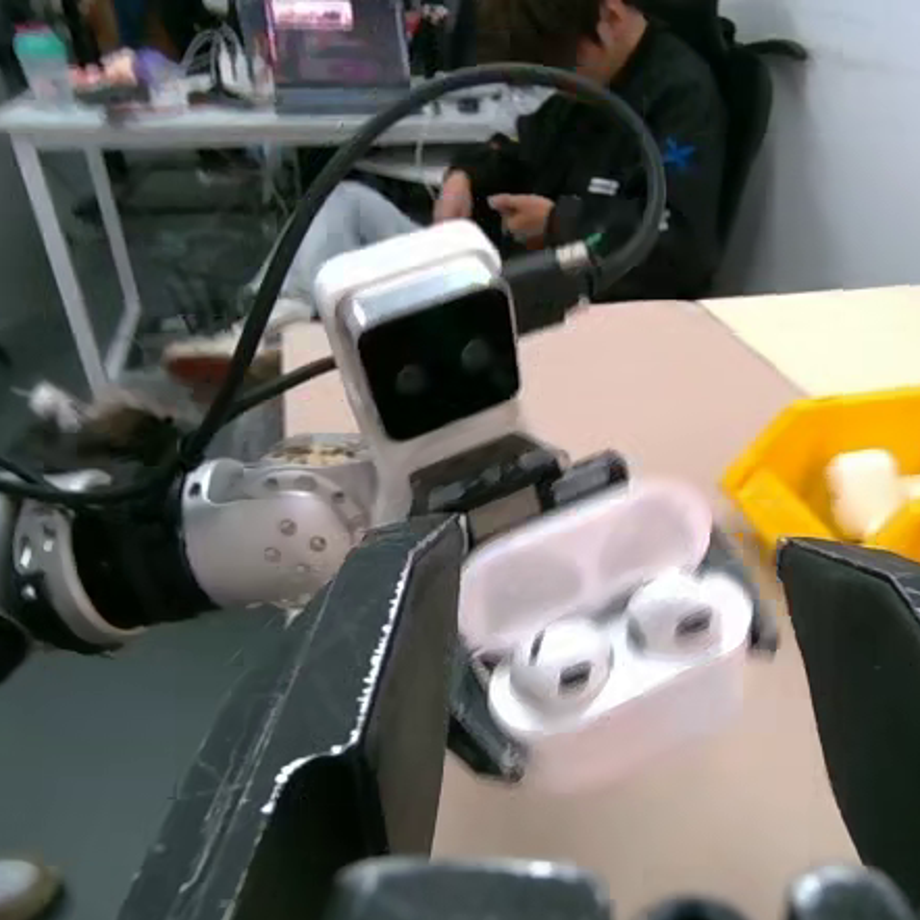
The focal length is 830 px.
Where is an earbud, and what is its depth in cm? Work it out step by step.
Position in the image: (671, 615)
Edge pixels: (627, 615), (719, 615)
Size in the image = 719 - 627 = 92 px
True size ≈ 2.0 cm
Depth = focal length * true size / size in the image = 830 * 2.0 / 92 = 18.0 cm
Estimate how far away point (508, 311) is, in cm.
20.9
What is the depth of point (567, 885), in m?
0.053
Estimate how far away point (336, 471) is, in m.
0.278
